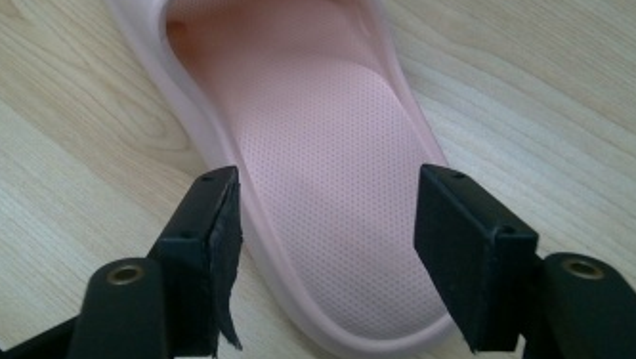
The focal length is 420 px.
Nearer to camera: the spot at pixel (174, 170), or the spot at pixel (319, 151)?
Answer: spot at pixel (319, 151)
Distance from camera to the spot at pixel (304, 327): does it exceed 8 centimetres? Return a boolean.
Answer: True
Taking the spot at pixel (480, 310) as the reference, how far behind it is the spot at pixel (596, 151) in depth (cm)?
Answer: 12.8
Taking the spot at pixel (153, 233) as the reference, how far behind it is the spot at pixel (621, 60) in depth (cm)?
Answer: 3.0
